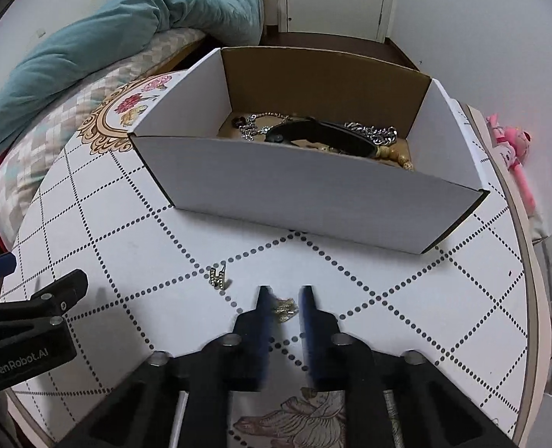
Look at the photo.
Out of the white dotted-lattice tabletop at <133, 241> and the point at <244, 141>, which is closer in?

The point at <244, 141>, I think.

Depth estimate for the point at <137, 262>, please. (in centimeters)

The point at <137, 262> sits about 14.2 cm away.

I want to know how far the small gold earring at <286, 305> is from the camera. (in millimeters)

126 mm, roughly.

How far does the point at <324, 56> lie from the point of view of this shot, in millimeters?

It's about 145 mm away.

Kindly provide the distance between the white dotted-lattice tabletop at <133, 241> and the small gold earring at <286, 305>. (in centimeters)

Best guess: 11.6 cm.

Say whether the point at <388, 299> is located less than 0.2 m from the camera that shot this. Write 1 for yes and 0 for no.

1

